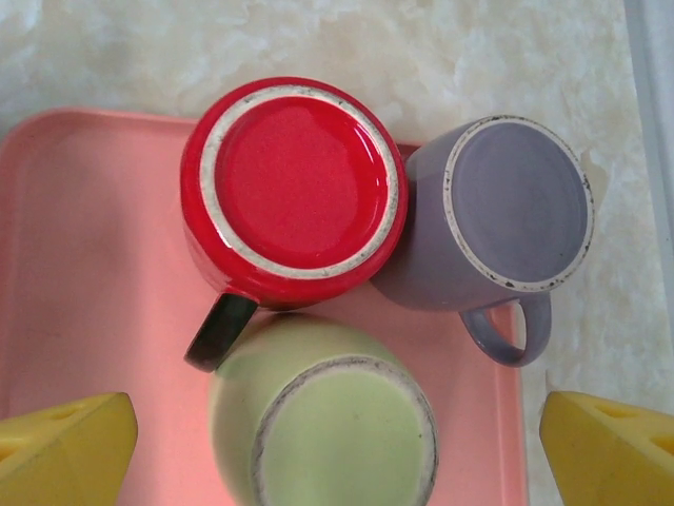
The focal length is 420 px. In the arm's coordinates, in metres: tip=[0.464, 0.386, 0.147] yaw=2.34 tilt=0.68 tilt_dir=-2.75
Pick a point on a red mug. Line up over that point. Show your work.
Red mug: pixel (295, 179)
Going straight down, the gripper lands at: (313, 397)
Offset right in the image ~ -0.003 m
Offset up in the image ~ 0.070 m
Image right, in the arm's axes = (cos(yaw), sin(yaw)) = (cos(2.34), sin(2.34)) = (-0.696, 0.718)
Image up, in the arm's axes = (-sin(yaw), cos(yaw)) = (-0.718, -0.696)
Move = offset right * image right + offset up * image up = -0.003 * (-0.696, 0.718) + 0.070 * (-0.718, -0.696) = (-0.048, -0.051) m
Goal = tip + move = (0.464, 0.386) + (-0.048, -0.051) = (0.416, 0.335) m
Distance to move = sqrt((-0.048)**2 + (-0.051)**2) = 0.070 m
Lined up before the move (within 0.02 m)? 0.070 >= 0.02, so no
